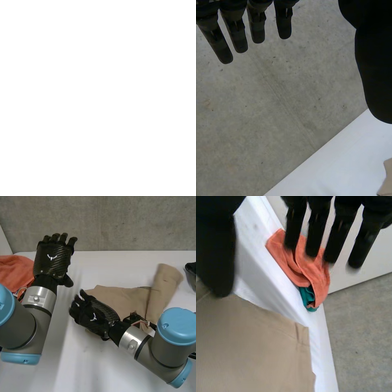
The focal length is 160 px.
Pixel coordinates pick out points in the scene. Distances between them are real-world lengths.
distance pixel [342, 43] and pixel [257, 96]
Somewhere around 46.8 centimetres.
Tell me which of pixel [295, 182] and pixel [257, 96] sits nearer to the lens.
Pixel [295, 182], by the look of it.
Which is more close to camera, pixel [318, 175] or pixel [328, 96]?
Should be pixel [318, 175].
